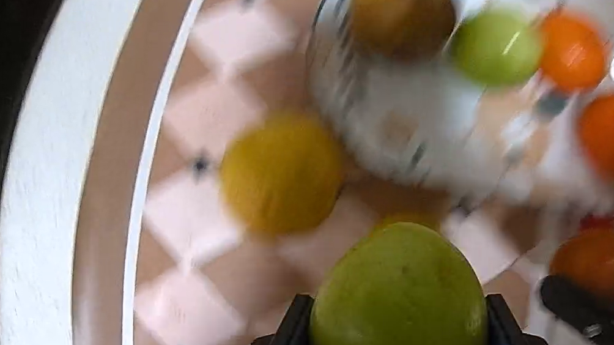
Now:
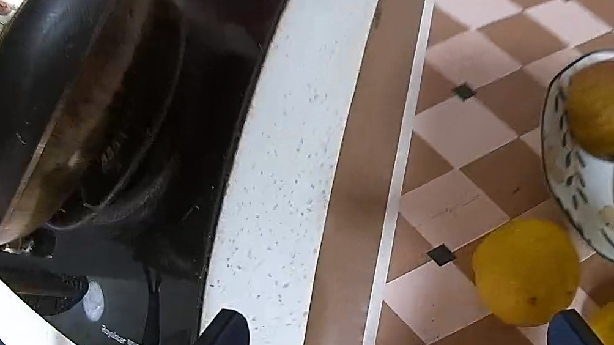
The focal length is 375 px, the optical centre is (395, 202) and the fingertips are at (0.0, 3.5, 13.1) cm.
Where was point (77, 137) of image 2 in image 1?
out of view
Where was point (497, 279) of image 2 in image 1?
[238, 182]
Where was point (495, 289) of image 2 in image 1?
[237, 194]
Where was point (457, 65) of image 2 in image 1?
out of view
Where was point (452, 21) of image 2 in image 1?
out of view
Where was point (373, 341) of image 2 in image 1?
[135, 263]
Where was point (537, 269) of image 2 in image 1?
[281, 172]
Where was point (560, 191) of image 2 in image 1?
[332, 91]
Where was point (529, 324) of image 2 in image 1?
[288, 236]
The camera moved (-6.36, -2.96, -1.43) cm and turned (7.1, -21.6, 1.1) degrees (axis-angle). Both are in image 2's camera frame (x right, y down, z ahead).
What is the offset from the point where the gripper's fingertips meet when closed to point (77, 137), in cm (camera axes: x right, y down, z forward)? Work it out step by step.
Same point in image 1: out of view, so can't triangulate
Depth by eye ≈ 15.3 cm
Right of the camera ≈ -18.1 cm
Down from the camera ≈ -3.7 cm
From the fingertips = (right, down, depth) − fingertips = (-18.1, -3.7, 15.3) − (0.0, 3.5, 13.1) = (-18.1, -7.2, 2.2) cm
Would the fingertips close on that exact spot? no
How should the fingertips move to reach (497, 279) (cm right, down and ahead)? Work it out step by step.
Same point in image 1: (238, 182)
Lens distortion: too large to triangulate
Depth by eye ≈ 19.2 cm
Right of the camera ≈ 5.4 cm
Down from the camera ≈ 4.1 cm
From the fingertips = (right, down, depth) − fingertips = (5.4, 4.1, 19.2) − (0.0, 3.5, 13.1) = (5.4, 0.6, 6.1) cm
Would the fingertips close on that exact spot? no
